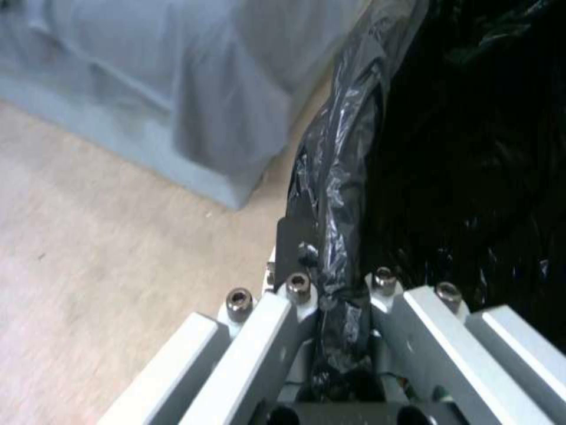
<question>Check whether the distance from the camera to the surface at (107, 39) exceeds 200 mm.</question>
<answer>Yes.</answer>
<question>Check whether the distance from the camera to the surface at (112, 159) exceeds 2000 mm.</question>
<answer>No.</answer>
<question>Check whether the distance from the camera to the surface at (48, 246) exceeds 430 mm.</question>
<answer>Yes.</answer>
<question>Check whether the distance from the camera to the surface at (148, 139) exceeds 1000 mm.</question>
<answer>No.</answer>
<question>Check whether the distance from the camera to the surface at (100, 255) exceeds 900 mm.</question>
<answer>No.</answer>
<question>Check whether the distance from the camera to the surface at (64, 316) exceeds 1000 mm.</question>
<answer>No.</answer>
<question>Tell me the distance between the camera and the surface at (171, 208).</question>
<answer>601 mm.</answer>
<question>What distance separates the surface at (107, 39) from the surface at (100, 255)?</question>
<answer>326 mm.</answer>
